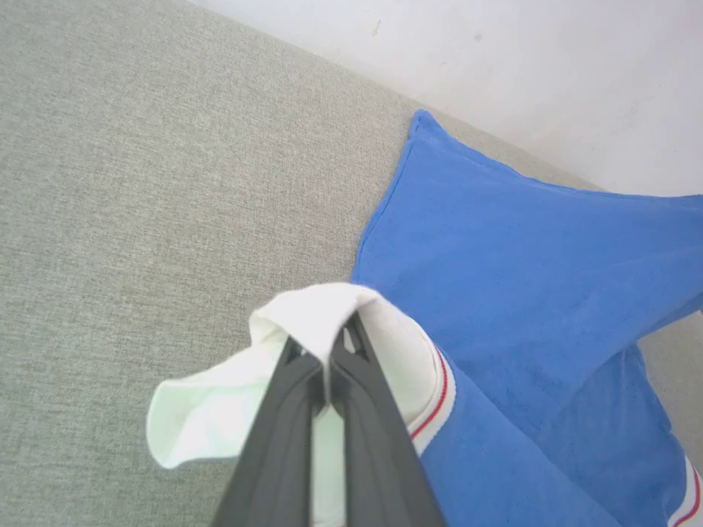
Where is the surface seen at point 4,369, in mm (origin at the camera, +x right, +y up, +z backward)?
(-143, -44, -146)

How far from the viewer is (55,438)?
14.6 centimetres

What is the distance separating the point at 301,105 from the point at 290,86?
23 mm

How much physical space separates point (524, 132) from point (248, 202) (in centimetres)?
56.6

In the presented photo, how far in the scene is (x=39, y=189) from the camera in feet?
0.583

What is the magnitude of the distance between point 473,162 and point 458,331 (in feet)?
0.583

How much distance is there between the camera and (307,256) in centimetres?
22.8

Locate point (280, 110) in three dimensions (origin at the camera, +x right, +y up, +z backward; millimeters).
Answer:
(-55, 118, -281)

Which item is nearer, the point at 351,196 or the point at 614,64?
the point at 351,196

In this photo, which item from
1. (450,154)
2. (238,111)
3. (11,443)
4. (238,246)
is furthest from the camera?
(450,154)

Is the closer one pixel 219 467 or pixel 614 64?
pixel 219 467

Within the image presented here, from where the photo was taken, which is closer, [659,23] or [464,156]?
[464,156]

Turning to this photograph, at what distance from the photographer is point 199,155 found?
0.746 feet

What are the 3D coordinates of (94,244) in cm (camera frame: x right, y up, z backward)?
(-12.6, 1.0, -17.8)

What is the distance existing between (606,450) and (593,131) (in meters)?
0.552

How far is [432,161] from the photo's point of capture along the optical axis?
0.328 m

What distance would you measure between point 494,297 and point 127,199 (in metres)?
0.251

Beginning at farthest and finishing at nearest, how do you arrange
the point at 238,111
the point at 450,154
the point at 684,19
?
the point at 684,19, the point at 450,154, the point at 238,111

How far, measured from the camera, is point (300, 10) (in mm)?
445

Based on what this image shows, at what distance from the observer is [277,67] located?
0.309 meters

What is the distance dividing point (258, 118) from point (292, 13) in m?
0.275

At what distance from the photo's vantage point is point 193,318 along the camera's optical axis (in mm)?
184

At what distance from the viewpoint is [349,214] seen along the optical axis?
257 millimetres
